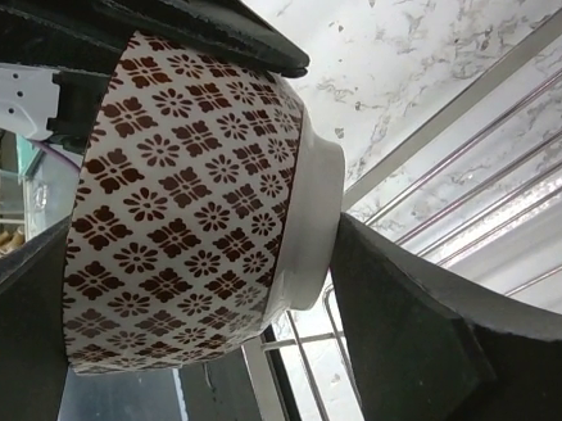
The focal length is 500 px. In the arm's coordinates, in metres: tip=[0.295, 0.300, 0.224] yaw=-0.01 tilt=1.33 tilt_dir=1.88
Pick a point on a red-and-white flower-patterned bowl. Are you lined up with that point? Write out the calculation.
Red-and-white flower-patterned bowl: at (209, 202)
Going straight down, the gripper lands at: (518, 262)
Gap right in the image ≈ 0.029 m, after correcting for the viewing angle (in raw pixels, the point is left of the landing spot)
Gap up in the image ≈ -0.001 m
Image right, in the arm's axes = (cos(yaw), sin(yaw)) = (cos(-0.01), sin(-0.01)) = (1.000, -0.010)
Image up, in the arm's axes = (-sin(yaw), cos(yaw)) = (0.010, 1.000)
Move = gap right × image right + gap up × image up = 0.029 × (1.000, -0.010) + (-0.001) × (0.010, 1.000) = (0.029, -0.001) m
Target = tip + move = (0.295, 0.300) + (0.029, -0.001) = (0.324, 0.299) m
Distance to move = √(0.029² + (-0.001)²) = 0.029 m
Lined up (within 0.02 m)? 0.029 ≥ 0.02, so no
